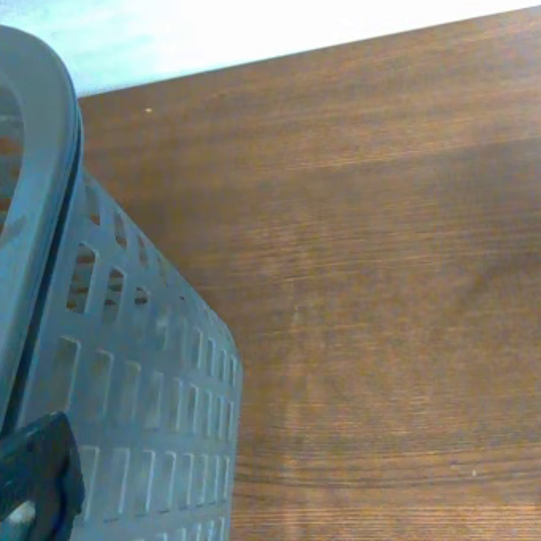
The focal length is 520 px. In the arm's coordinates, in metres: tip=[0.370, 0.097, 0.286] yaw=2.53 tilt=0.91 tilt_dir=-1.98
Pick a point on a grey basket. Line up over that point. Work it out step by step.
Grey basket: at (11, 310)
Spot straight below the gripper: (434, 477)
Gap right in the image ≈ -0.094 m
Gap up in the image ≈ 0.035 m
Image right, in the arm's axes = (cos(yaw), sin(yaw)) = (cos(2.53), sin(2.53)) = (-0.819, 0.574)
Image up, in the arm's axes = (-sin(yaw), cos(yaw)) = (-0.574, -0.819)
Move = gap right × image right + gap up × image up = -0.094 × (-0.819, 0.574) + 0.035 × (-0.574, -0.819) = (0.057, -0.083) m
Goal = tip + move = (0.370, 0.097) + (0.057, -0.083) = (0.427, 0.014) m
Length of the move = √(0.057² + (-0.083)²) = 0.101 m
Lined up already (within 0.02 m)? 0.101 ≥ 0.02, so no
